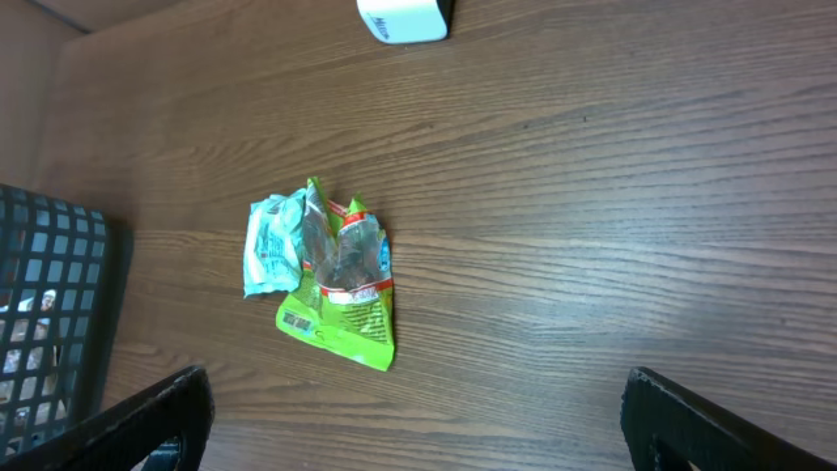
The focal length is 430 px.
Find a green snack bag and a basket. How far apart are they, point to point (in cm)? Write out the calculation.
Green snack bag: pixel (335, 313), depth: about 41.0 cm
Basket: pixel (66, 247), depth: about 54.8 cm
Gap in the image plane: about 38.3 cm
Depth gap = 54.8 - 41.0 = 13.8 cm
Distance = sqrt(gap in the image plane^2 + depth gap^2) = sqrt(38.3^2 + 13.8^2) = 40.7 cm
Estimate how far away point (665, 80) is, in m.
0.351
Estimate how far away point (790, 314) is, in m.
0.292
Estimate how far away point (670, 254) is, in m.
0.329
